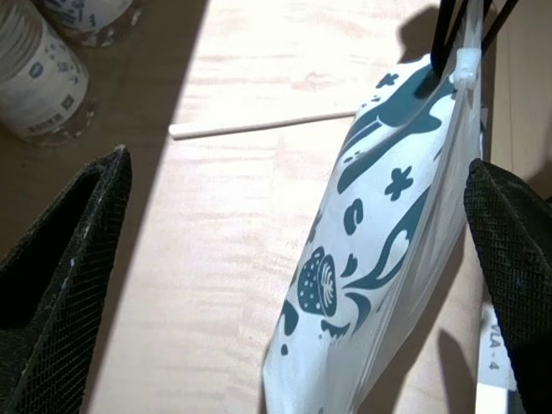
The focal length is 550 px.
The camera's distance to the thin white stick @ (262, 125) comes out to 357 millimeters.
The camera's distance to the surface at (218, 69) comes out to 384 millimeters.
The camera's distance to the surface at (512, 120) comes out to 1126 millimeters.
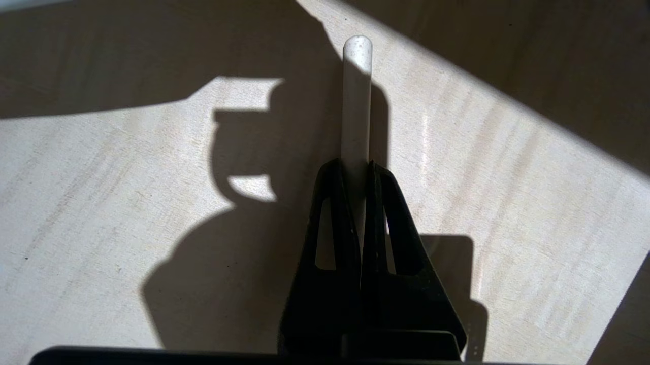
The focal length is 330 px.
The camera's distance to the surface at (462, 222) comes out to 115 millimeters.
The camera's distance to the surface at (512, 265) comes out to 113 millimeters.
The camera's distance to the surface at (109, 312) comes out to 95 millimeters.
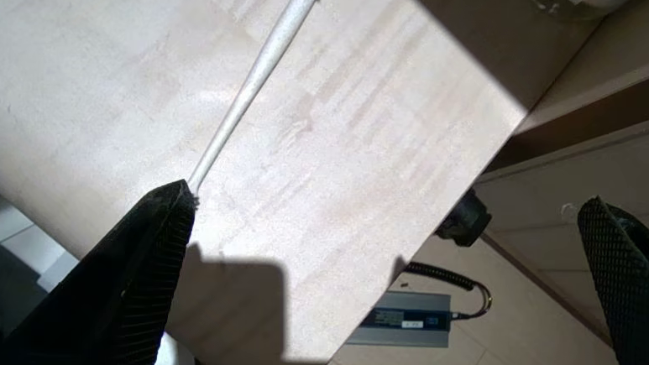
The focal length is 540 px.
The camera's distance to the stick @ (272, 62) comes out to 278 millimeters.
The camera's distance to the surface at (384, 64) comes out to 291 millimeters.
The camera's distance to the surface at (255, 362) comes out to 255 millimeters.
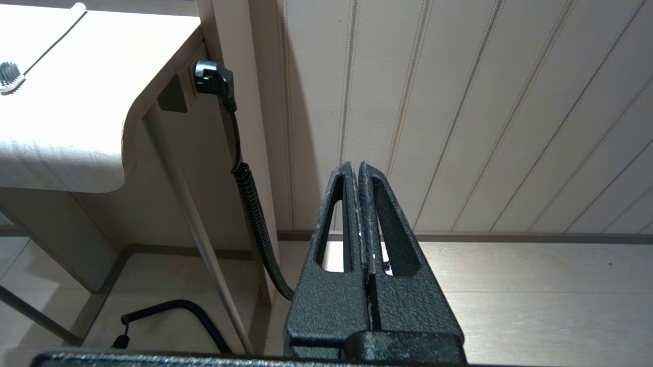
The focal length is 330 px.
The camera's distance to the surface at (203, 50) comes out to 413 millimeters.
The camera's distance to the surface at (253, 139) comes out to 651 millimeters.
The camera's distance to the surface at (504, 316) comes out to 997 millimeters.
